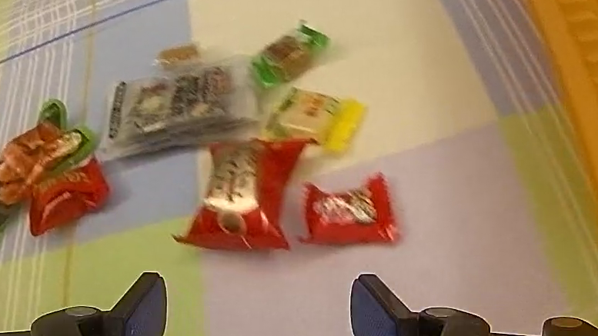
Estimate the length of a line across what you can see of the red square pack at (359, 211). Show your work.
Actual size ≈ 3.7 cm
Edge pixels: (305, 220), (393, 207)
Size in the image = √((393 − 305)² + (220 − 207)²) = 89 px
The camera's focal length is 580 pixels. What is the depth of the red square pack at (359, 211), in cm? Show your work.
Depth = focal length × actual size ÷ size in the image = 580 × 3.7 ÷ 89 = 24.1 cm
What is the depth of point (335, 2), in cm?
33.0
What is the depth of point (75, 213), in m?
0.283
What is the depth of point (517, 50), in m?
0.272
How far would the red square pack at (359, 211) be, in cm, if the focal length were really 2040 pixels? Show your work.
Depth = focal length × actual size ÷ size in the image = 2040 × 3.7 ÷ 89 = 84.8 cm
